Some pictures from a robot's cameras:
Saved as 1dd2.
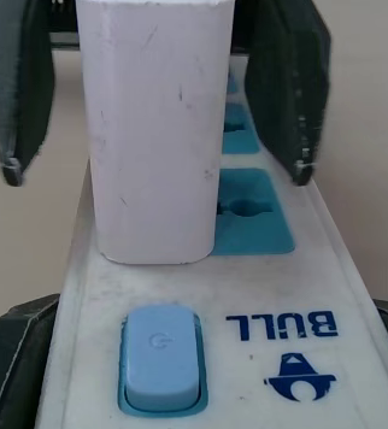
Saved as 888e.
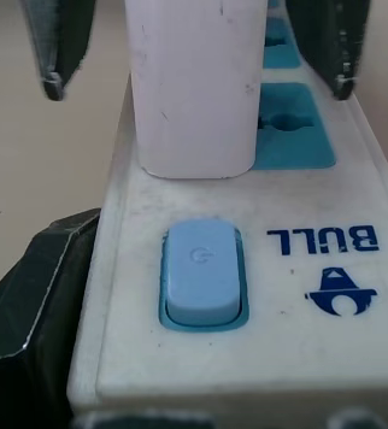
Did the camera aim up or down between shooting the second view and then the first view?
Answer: up
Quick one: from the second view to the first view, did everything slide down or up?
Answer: down
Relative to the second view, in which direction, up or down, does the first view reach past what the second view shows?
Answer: up
